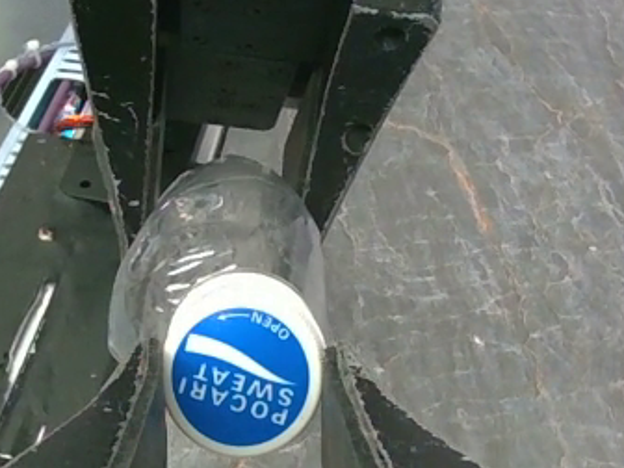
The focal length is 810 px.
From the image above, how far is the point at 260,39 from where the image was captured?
217mm

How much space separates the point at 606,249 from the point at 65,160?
32.6cm

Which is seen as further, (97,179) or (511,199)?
(511,199)

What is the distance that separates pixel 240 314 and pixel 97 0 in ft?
0.294

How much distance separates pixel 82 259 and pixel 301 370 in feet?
1.049

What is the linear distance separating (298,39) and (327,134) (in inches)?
1.04

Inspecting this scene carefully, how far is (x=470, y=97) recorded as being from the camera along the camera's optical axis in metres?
0.569

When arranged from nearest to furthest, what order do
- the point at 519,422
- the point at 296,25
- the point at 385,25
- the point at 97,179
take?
1. the point at 385,25
2. the point at 296,25
3. the point at 519,422
4. the point at 97,179

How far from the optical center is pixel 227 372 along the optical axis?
133mm

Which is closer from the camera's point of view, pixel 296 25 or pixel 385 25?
pixel 385 25

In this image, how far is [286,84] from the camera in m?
0.236

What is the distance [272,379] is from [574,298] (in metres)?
0.359

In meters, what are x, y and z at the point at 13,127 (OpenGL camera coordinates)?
(-0.188, 0.067, -0.495)

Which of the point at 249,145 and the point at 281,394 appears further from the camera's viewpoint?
the point at 249,145

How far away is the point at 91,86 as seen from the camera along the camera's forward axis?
0.660 ft

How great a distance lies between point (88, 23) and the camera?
18.7cm

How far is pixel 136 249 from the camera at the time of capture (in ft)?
0.634

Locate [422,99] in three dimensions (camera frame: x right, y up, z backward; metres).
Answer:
(0.074, 0.092, -0.561)

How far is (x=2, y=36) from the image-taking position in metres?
0.552

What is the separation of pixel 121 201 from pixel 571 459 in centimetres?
27.2

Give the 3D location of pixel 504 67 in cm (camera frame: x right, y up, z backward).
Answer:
(13.8, 12.0, -59.7)

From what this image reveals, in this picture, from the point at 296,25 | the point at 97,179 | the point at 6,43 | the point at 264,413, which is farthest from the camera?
the point at 6,43

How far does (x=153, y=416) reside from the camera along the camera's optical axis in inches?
4.05
